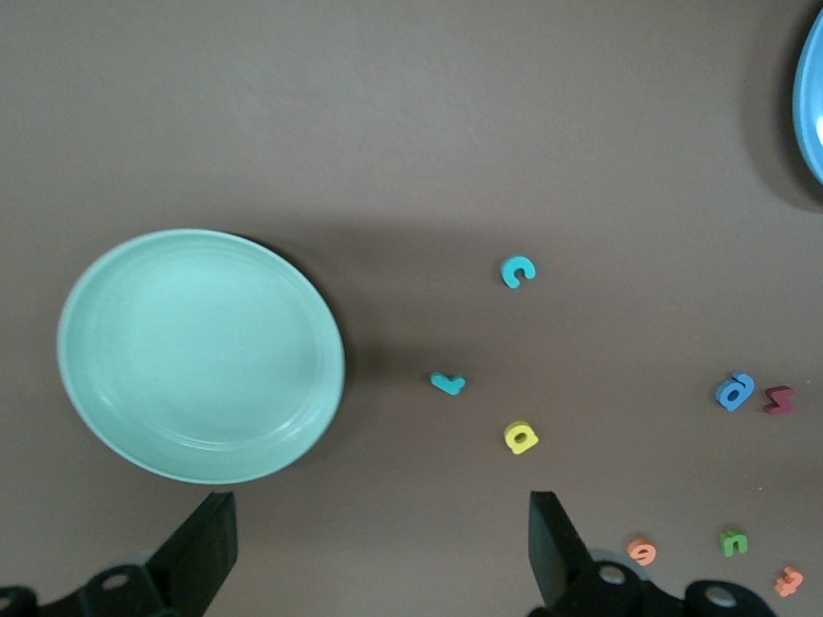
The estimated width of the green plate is 19.6 centimeters.
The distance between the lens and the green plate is 37.7 centimeters.
